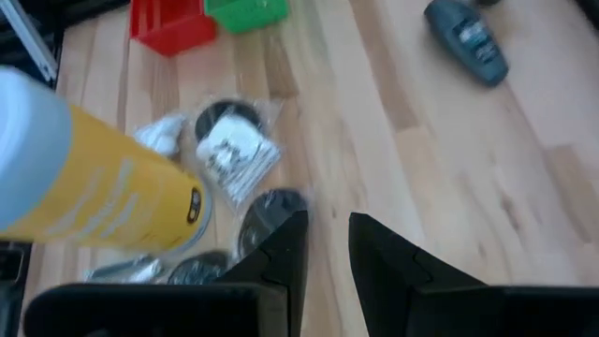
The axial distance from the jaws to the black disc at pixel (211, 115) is 11.7 in.
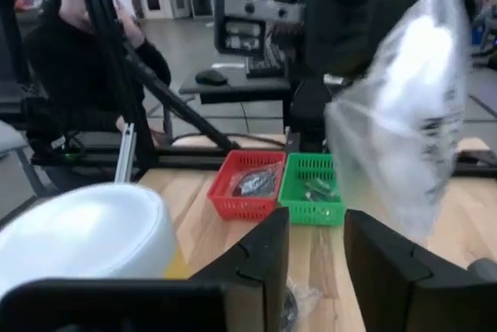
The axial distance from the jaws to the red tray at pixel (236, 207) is 13.3 in.
